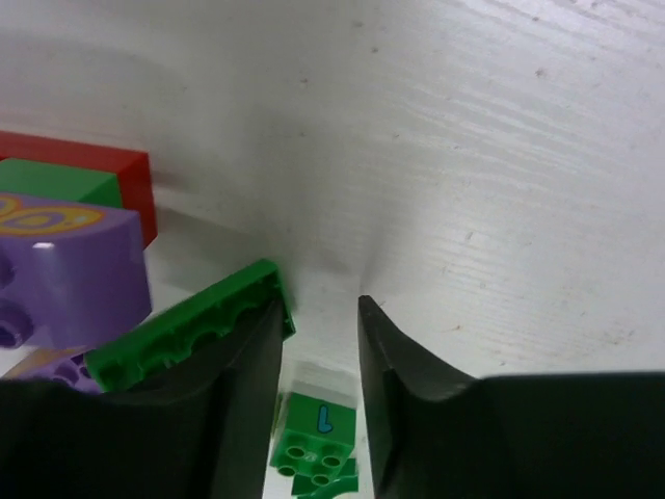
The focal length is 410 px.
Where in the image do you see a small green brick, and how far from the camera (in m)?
(315,428), 0.175 m

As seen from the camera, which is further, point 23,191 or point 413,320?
point 413,320

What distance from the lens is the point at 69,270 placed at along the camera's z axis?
88 millimetres

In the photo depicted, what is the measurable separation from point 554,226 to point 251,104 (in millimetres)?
103

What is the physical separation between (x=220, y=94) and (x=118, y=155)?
0.04m

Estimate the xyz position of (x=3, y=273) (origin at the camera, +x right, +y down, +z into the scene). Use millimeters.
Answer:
(-68, 4, 84)

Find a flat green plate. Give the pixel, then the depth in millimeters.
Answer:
(187, 322), 132 millimeters

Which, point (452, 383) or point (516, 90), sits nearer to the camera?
point (452, 383)

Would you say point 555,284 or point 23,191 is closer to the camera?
point 23,191

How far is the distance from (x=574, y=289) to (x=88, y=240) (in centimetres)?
15.1

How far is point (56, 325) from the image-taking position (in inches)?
3.68

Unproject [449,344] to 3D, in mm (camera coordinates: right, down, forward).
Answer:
(46, 37, 164)

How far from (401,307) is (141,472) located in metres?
0.12

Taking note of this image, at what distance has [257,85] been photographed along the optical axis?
0.12 meters

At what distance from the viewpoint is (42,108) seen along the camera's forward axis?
12.5 centimetres

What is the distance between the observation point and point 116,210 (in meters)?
0.10

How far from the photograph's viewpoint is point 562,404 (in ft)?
0.11

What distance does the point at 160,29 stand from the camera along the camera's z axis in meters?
0.11

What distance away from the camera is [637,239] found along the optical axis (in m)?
0.13
